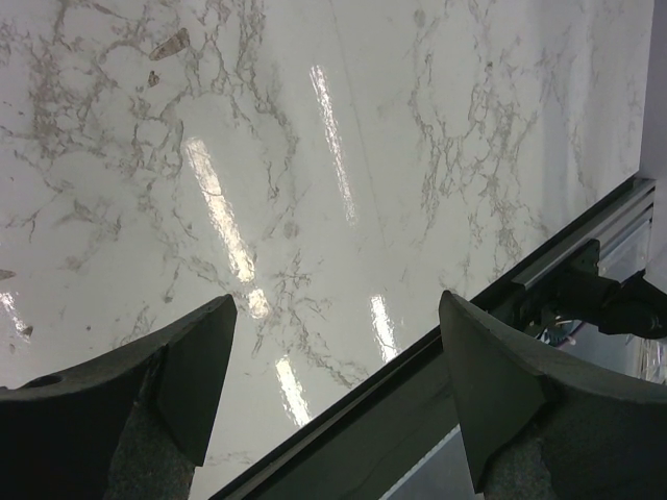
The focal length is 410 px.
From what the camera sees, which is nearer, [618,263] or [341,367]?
[341,367]

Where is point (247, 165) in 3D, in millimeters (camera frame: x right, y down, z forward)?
(-60, -56, 264)

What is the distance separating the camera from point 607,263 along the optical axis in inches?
25.06

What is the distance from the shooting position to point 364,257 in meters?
0.34

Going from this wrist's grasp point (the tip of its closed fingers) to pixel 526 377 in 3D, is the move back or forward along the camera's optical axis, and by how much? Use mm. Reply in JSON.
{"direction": "back", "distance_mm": 69}

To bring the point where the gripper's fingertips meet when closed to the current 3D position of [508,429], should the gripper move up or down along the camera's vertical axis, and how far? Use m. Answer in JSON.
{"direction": "down", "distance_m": 0.021}

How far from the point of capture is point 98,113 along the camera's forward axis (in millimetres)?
211

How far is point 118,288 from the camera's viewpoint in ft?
0.78

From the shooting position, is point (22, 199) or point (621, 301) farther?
point (621, 301)

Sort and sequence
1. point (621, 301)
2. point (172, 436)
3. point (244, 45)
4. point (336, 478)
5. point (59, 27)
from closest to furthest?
point (172, 436) < point (59, 27) < point (244, 45) < point (336, 478) < point (621, 301)

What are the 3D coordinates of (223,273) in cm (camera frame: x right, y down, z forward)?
(-7.7, 1.4, 27.3)

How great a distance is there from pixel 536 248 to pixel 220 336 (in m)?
0.47

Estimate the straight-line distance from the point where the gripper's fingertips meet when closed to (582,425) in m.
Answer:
0.10

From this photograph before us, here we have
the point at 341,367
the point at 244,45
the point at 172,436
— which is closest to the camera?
the point at 172,436

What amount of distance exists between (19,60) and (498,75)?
369 mm

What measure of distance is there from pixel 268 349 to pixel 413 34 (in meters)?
0.27

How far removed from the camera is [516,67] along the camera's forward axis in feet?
1.31

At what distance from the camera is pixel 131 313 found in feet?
0.80

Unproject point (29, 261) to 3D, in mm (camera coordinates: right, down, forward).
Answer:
(-160, 5, 209)

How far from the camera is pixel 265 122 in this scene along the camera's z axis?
0.869ft

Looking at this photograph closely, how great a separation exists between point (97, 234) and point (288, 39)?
0.546 feet

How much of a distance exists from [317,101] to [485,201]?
22.2 cm

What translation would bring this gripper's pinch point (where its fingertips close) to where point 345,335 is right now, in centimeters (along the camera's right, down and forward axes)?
(0.7, 5.3, 20.1)

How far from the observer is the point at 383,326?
37.5 cm

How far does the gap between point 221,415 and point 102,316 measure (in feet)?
0.38

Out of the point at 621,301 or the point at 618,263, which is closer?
the point at 621,301

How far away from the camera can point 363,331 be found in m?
0.36
